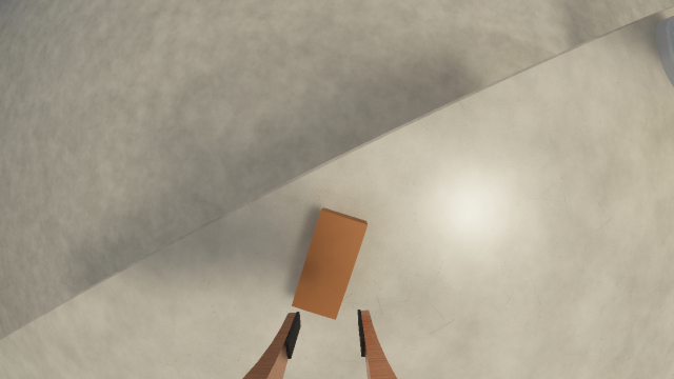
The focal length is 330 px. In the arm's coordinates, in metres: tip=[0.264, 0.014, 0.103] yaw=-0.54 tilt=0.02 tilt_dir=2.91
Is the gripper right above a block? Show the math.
Block: at (330, 263)
Where the gripper would land: (334, 281)
Offset right in the picture ≈ -0.002 m
Offset up in the picture ≈ 0.011 m
Picture right, in the arm's axes = (cos(yaw), sin(yaw)) = (cos(-0.54), sin(-0.54)) = (0.858, -0.514)
Picture up, in the arm's axes = (-sin(yaw), cos(yaw)) = (0.514, 0.858)
Move = offset right · picture right + offset up · picture up = -0.002 · (0.858, -0.514) + 0.011 · (0.514, 0.858) = (0.004, 0.010) m
Goal = tip + move = (0.264, 0.014) + (0.004, 0.010) = (0.268, 0.024) m
Length of the move = √(0.004² + 0.010²) = 0.011 m
Lined up (within 0.02 m)? 0.011 < 0.02, so yes
